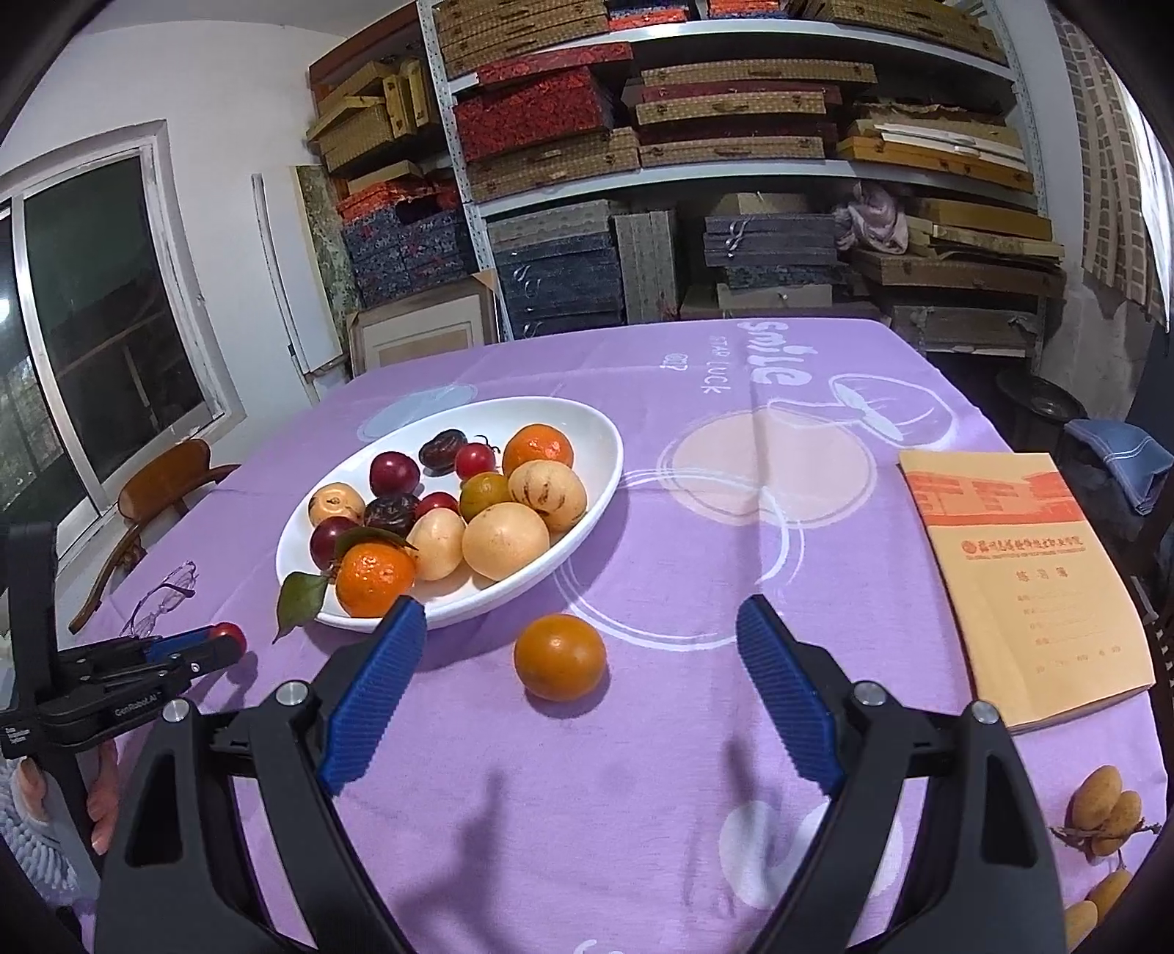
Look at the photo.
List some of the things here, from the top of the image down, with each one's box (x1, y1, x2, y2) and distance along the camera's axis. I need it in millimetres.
- red patterned box: [454, 66, 613, 162]; 907 mm
- white oval plate: [275, 397, 624, 633]; 317 mm
- orange fruit: [502, 423, 574, 478]; 283 mm
- dark wrinkled date: [418, 429, 468, 476]; 359 mm
- beige round fruit: [508, 460, 588, 533]; 240 mm
- beige round fruit: [308, 483, 365, 527]; 299 mm
- beige round fruit: [462, 502, 550, 581]; 223 mm
- beige round fruit: [406, 508, 466, 581]; 236 mm
- orange fruit: [335, 542, 416, 619]; 205 mm
- orange fruit: [514, 614, 607, 702]; 171 mm

